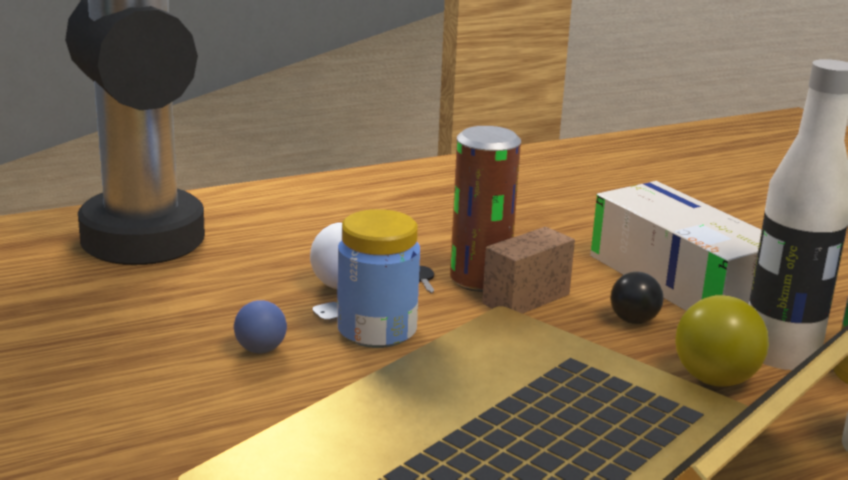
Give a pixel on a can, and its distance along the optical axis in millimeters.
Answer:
(482, 199), 939 millimeters

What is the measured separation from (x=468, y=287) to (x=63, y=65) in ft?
9.533

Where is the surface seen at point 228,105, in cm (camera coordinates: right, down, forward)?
(-69.7, -47.9, 407.8)

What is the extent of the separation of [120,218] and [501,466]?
1.485 feet

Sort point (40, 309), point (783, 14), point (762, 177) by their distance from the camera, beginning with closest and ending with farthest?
point (40, 309)
point (762, 177)
point (783, 14)

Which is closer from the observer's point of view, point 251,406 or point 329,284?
point 251,406

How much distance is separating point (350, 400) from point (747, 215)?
1.798 ft

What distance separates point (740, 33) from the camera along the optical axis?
5.409 metres

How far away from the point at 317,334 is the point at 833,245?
1.293 feet

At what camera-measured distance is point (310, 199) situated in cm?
115.5

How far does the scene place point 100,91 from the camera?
38.00 inches

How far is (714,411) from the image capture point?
794mm

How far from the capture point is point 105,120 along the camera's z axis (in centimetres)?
97.2

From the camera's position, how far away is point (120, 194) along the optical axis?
39.18 inches

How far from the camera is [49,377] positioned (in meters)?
0.824

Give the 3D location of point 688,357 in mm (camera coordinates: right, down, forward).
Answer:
(192, 85, 829)

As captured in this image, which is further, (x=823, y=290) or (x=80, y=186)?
(x=80, y=186)

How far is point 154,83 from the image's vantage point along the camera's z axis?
0.948 m

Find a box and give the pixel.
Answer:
[528, 270]
